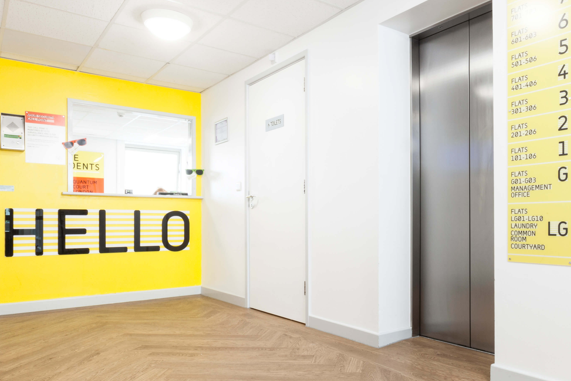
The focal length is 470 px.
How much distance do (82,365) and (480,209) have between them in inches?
105

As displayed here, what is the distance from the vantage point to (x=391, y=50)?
10.8 feet

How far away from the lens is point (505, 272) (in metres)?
2.35

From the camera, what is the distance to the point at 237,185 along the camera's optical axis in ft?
16.6

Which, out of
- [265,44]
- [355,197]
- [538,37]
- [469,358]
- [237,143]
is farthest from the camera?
[237,143]

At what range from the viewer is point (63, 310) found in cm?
497

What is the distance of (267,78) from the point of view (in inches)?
181

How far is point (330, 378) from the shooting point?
2618 mm

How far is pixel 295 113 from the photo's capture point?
4.13 metres

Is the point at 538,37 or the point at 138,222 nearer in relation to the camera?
the point at 538,37

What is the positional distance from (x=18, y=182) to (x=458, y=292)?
4254mm

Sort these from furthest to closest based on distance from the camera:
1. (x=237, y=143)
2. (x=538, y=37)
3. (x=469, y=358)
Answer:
(x=237, y=143)
(x=469, y=358)
(x=538, y=37)

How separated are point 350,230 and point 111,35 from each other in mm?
2647

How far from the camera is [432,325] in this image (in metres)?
3.30

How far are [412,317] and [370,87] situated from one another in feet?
5.55

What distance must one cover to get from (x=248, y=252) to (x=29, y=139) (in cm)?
242

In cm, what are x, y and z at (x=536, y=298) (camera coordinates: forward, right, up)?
(220, 124, -54)

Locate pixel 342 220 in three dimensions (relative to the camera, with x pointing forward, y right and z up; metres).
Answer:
(3.55, 0.44, -0.23)

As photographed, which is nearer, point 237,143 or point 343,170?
point 343,170

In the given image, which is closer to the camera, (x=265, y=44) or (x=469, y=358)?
(x=469, y=358)

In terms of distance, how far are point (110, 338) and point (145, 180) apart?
88.7 inches

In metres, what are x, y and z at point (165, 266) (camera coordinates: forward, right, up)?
(5.63, -1.34, -0.86)

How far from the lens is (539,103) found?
2.17m
